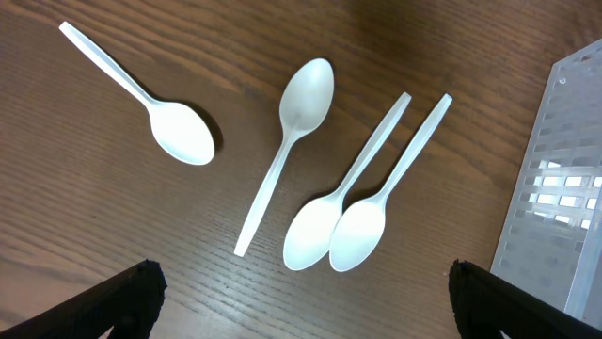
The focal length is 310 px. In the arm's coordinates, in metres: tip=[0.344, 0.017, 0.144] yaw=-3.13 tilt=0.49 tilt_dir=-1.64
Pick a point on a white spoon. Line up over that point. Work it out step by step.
White spoon: at (360, 226)
Spot straight below the gripper: (293, 219)
Gap right in the picture ≈ 0.052 m
Gap up in the picture ≈ -0.005 m
Picture right, in the arm's axes = (cos(yaw), sin(yaw)) = (cos(-3.13), sin(-3.13)) = (-1.000, -0.012)
Picture up, in the arm's axes = (-sin(yaw), cos(yaw)) = (0.012, -1.000)
Move = gap right × picture right + gap up × picture up = 0.052 × (-1.000, -0.012) + (-0.005) × (0.012, -1.000) = (-0.052, 0.004) m
Target = tip + move = (0.344, 0.017) + (-0.052, 0.004) = (0.292, 0.021) m
Distance to move = √((-0.052)² + 0.004²) = 0.052 m
Lined up before the move (within 0.02 m)? 0.052 ≥ 0.02, so no
